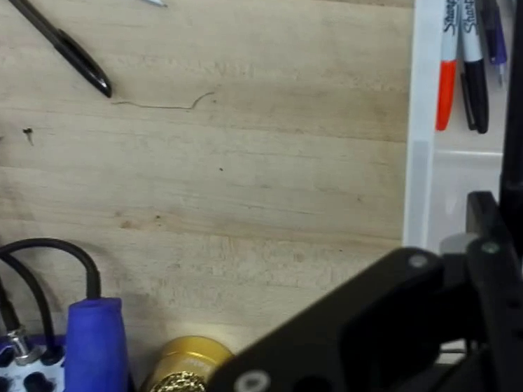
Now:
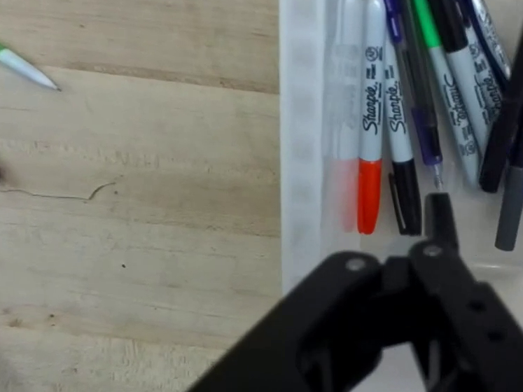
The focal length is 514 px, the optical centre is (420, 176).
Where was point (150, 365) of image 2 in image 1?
[244, 259]
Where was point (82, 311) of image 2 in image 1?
[185, 212]
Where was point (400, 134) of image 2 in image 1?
[473, 35]
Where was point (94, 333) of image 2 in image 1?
[195, 232]
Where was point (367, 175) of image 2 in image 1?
[444, 75]
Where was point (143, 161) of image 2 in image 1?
[239, 71]
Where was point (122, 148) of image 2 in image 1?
[220, 60]
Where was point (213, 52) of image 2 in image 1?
out of view
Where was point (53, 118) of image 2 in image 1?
[159, 33]
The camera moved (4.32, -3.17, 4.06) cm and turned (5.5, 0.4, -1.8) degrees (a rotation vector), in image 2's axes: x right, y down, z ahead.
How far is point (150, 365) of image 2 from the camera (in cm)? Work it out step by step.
Same point in image 1: (244, 259)
Lens distortion: small
With the camera's turn undone = (244, 259) rotated by (-5.5, -0.4, 1.8) degrees = (233, 305)
Shift in x = 233 - 150 = 83 px
Pixels from centre = 233 - 420 = -187 px
Depth = (focal length × move right - pixels from centre × move ahead) / shift = (514 × 4.32 - (-187) × 4.06) / 83 = (2220.48 - (-759.22)) / 83 = 2979.7 / 83 = 35.9 cm
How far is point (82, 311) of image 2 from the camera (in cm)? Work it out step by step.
Same point in image 1: (185, 212)
Lens distortion: small
With the camera's turn undone = (185, 212) rotated by (-5.5, -0.4, 1.8) degrees = (176, 255)
Shift in x = 176 - 82 = 94 px
Pixels from centre = 176 - 420 = -244 px
Depth = (focal length × move right - pixels from centre × move ahead) / shift = (514 × 4.32 - (-244) × 4.06) / 94 = (2220.48 - (-990.64)) / 94 = 3211.12 / 94 = 34.2 cm
